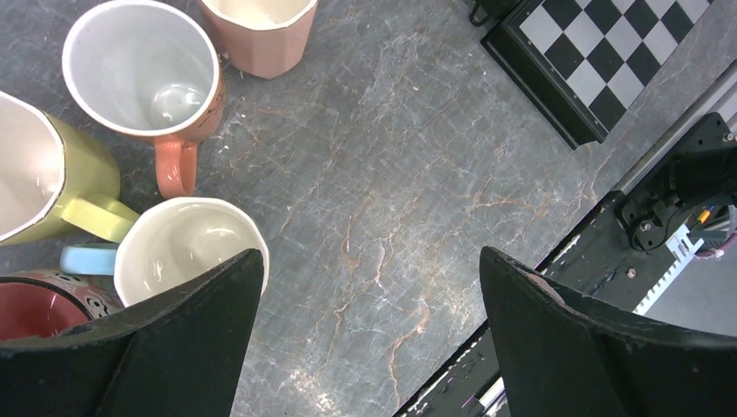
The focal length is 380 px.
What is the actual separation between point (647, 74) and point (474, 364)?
356mm

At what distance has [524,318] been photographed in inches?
4.11

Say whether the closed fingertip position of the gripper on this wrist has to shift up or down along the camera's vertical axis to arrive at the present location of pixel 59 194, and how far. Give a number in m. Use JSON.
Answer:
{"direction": "up", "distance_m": 0.027}

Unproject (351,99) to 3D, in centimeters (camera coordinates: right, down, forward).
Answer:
(-2.2, -10.4, 35.3)

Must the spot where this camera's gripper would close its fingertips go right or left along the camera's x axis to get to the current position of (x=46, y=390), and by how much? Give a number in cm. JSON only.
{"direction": "left", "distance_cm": 4.4}

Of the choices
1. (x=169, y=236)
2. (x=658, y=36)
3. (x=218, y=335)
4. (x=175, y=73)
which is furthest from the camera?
(x=658, y=36)

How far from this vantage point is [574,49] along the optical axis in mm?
374

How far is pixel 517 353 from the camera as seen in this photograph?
110 millimetres

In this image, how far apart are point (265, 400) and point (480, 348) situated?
0.688 feet

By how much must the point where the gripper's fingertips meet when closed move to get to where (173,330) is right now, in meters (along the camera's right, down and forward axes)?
(-0.043, 0.008, -0.067)

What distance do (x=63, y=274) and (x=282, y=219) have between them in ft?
0.520

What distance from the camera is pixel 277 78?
33.7cm

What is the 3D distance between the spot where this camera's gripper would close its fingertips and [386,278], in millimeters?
212

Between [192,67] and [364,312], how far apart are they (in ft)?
0.830

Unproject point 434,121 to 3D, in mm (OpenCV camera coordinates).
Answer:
(60, -88, 374)

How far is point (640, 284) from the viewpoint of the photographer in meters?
0.425

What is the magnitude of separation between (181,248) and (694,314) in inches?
22.05

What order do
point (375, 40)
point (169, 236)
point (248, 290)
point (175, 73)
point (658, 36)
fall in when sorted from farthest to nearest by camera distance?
point (658, 36), point (375, 40), point (175, 73), point (169, 236), point (248, 290)

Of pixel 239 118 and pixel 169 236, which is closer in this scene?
pixel 169 236

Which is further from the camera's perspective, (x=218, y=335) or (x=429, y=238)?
(x=429, y=238)

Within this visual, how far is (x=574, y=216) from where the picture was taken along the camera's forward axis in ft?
1.349

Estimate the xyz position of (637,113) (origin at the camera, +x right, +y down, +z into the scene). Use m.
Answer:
(0.310, -0.114, 0.439)

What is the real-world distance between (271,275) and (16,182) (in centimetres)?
19.1

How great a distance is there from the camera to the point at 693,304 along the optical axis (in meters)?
0.448

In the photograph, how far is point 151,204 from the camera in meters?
0.308

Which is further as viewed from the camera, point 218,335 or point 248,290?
point 248,290

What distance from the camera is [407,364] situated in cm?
35.8
